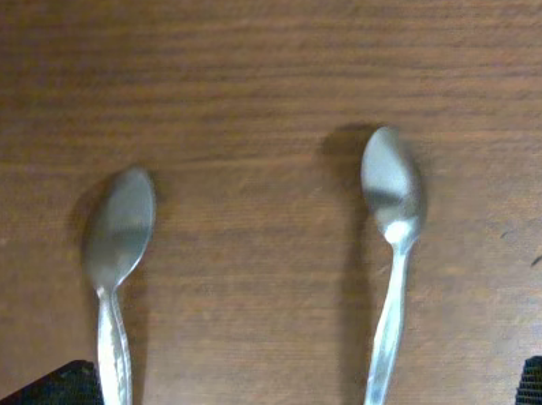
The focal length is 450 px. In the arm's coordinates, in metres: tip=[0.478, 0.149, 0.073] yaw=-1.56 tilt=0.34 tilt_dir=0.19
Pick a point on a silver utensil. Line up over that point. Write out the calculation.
Silver utensil: at (395, 197)
Spot straight below the gripper: (324, 285)
Gap right in the picture ≈ 0.026 m
Gap up in the picture ≈ 0.036 m
Picture right, in the arm's axes = (cos(yaw), sin(yaw)) = (cos(-1.56), sin(-1.56)) = (0.011, -1.000)
Picture up, in the arm's axes = (-sin(yaw), cos(yaw)) = (1.000, 0.011)
Move = gap right * picture right + gap up * picture up = 0.026 * (0.011, -1.000) + 0.036 * (1.000, 0.011) = (0.036, -0.026) m
New position = tip + move = (0.478, 0.149) + (0.036, -0.026) = (0.514, 0.123) m
Distance to move = sqrt(0.036^2 + (-0.026)^2) = 0.044 m
Already lined up (within 0.02 m)? 0.044 >= 0.02, so no
